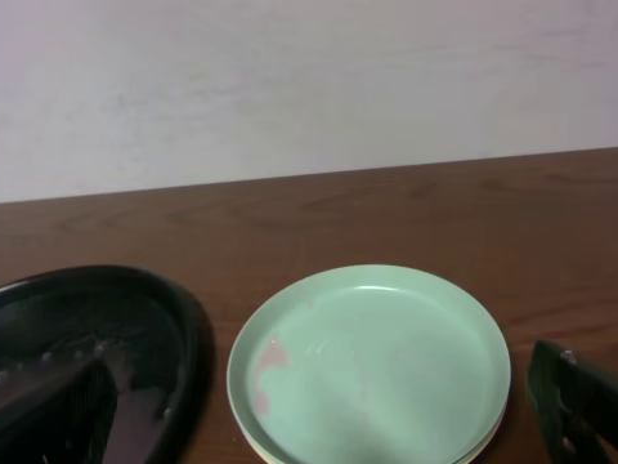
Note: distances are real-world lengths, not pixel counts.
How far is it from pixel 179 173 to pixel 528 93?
0.53 metres

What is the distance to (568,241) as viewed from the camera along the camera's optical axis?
1.318 feet

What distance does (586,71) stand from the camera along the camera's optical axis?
513 millimetres

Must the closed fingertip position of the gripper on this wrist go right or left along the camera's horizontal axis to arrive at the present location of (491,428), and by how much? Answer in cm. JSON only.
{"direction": "right", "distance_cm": 10.4}

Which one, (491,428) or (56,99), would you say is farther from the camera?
(56,99)

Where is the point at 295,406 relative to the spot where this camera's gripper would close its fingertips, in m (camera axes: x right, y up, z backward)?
(-0.009, -0.084, -0.190)

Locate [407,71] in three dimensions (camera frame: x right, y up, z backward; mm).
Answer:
(130, 211, -548)

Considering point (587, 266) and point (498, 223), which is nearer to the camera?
point (587, 266)

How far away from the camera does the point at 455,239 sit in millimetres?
438

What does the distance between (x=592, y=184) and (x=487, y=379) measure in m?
0.34

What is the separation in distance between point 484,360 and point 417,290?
79mm

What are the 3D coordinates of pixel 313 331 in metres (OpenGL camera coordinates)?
(0.004, -0.081, -0.339)

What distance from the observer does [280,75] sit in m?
0.58

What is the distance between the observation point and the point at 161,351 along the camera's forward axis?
0.35 meters

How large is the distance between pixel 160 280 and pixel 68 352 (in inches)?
4.02

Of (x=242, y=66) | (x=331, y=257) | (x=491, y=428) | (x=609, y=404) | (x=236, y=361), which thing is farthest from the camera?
(x=242, y=66)

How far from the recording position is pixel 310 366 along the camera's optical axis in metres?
0.31

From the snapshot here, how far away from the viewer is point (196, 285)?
1.452 ft

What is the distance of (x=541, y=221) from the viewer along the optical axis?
0.44 metres

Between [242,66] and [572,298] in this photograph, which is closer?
[572,298]

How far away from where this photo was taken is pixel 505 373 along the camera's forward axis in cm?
26.3

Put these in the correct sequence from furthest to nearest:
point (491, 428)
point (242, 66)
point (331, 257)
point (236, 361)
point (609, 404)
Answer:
point (242, 66), point (331, 257), point (236, 361), point (491, 428), point (609, 404)

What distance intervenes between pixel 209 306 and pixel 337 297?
0.431 ft

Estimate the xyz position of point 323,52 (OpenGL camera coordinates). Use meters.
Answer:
(0.020, 0.238, -0.551)

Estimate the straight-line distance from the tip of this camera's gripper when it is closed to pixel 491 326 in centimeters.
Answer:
23.4

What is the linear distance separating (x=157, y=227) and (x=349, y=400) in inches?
15.61

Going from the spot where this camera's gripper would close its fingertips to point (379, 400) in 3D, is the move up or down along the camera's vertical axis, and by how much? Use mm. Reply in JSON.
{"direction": "down", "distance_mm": 78}
